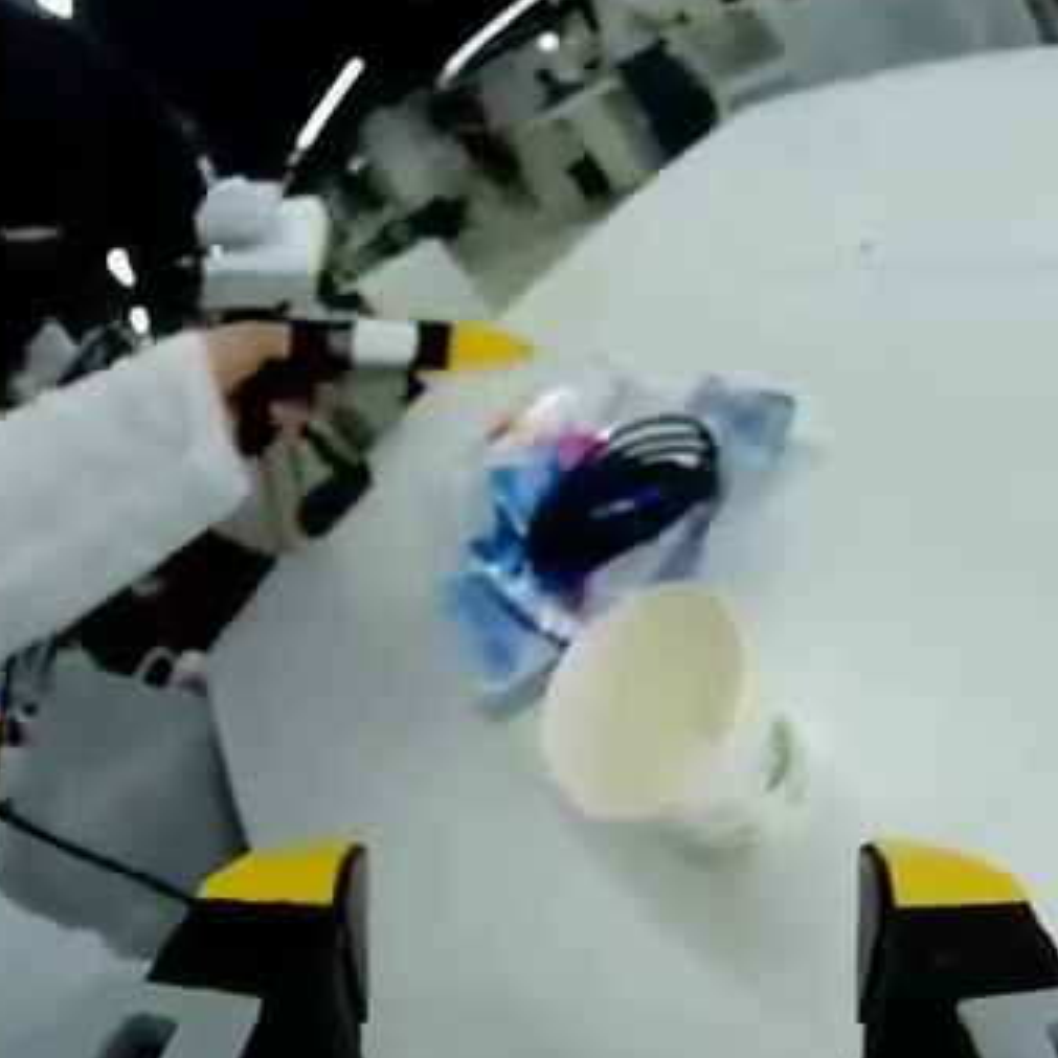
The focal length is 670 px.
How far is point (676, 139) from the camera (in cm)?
314.6
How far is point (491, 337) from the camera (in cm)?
34.3
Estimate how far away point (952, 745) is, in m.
0.191
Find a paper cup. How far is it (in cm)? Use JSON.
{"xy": [667, 736], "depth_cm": 19.0}
